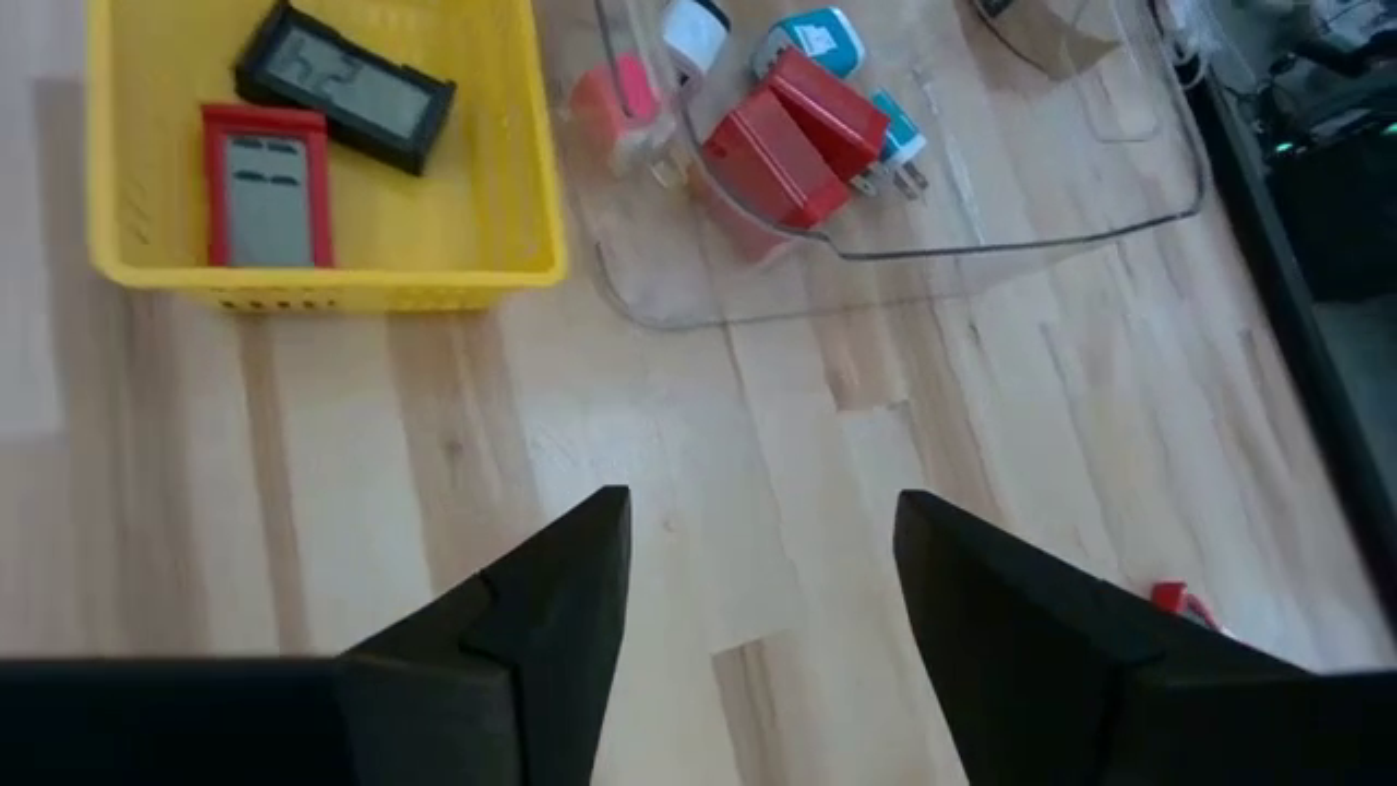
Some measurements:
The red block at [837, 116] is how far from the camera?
11.5 inches
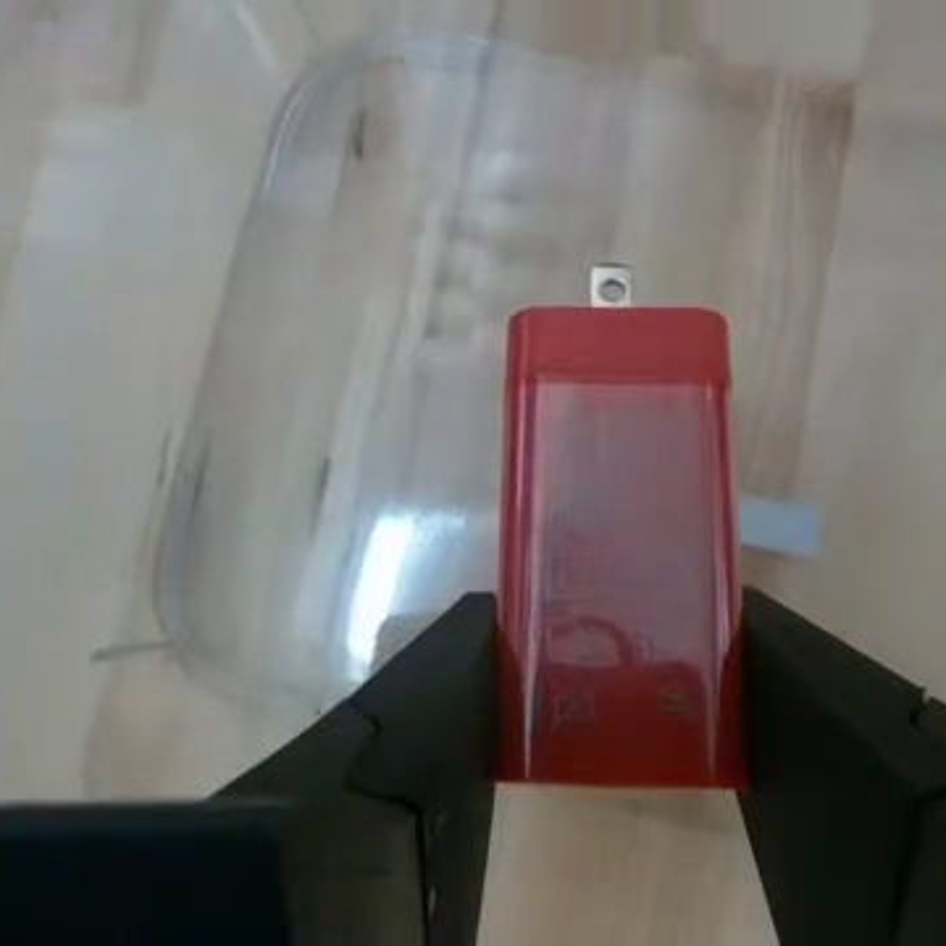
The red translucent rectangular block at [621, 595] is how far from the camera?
3.8 inches
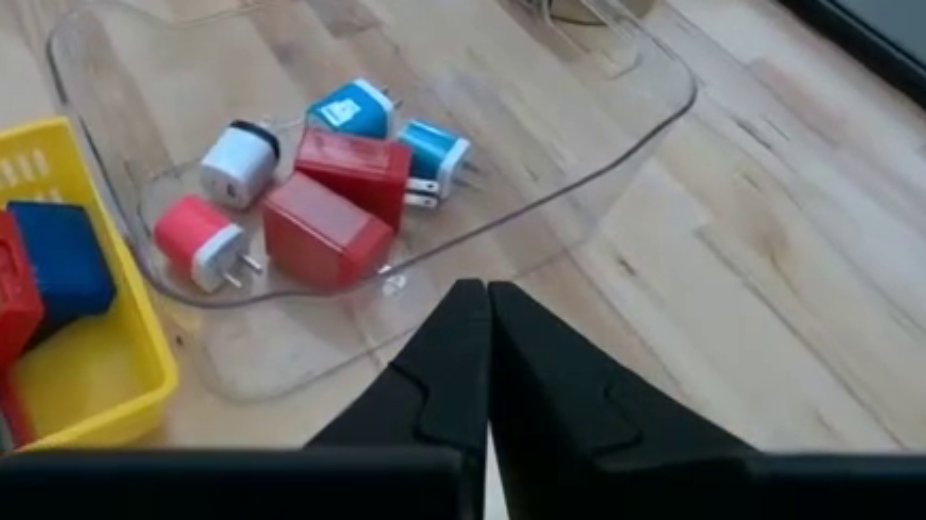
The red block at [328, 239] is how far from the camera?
12.0 inches
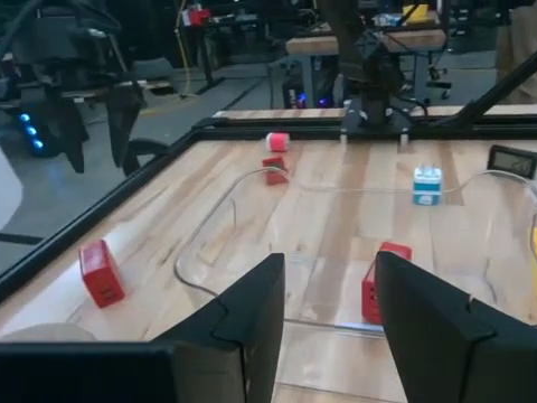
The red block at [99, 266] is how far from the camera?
14.2 inches
